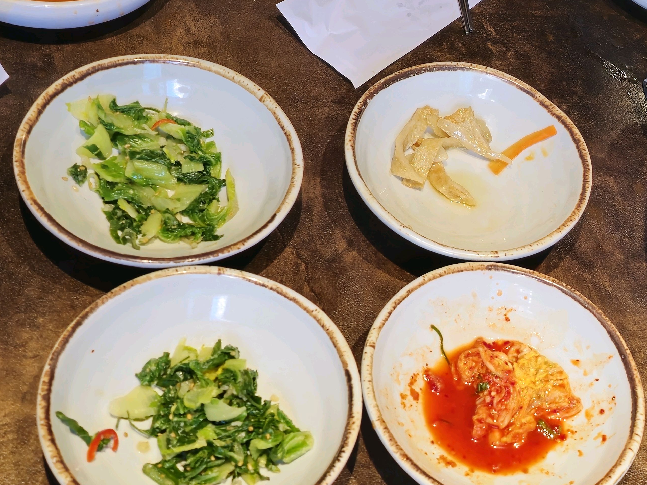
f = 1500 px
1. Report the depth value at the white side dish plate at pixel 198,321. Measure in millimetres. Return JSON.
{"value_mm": 678}
